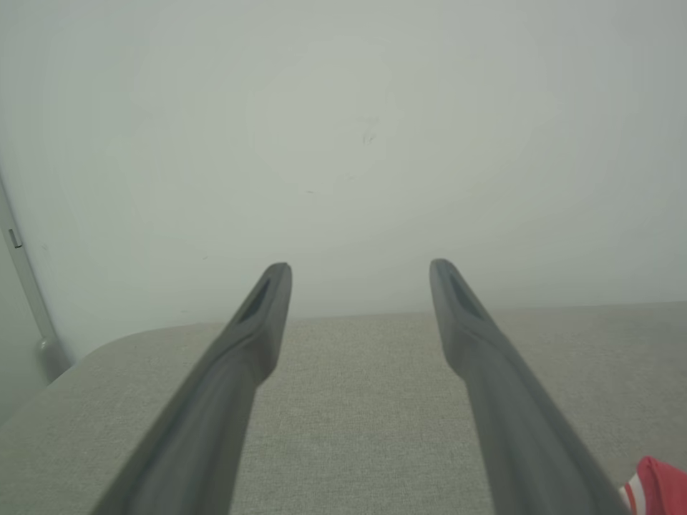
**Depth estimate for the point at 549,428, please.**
approximately 54 millimeters

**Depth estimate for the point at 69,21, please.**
approximately 558 millimeters

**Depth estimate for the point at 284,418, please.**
approximately 332 millimeters

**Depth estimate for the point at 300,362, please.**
approximately 415 millimeters

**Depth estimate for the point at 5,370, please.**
approximately 668 millimeters

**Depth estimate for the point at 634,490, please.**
approximately 205 millimeters

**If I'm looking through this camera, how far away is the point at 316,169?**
approximately 621 millimeters

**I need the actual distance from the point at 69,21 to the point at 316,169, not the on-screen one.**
approximately 446 millimeters

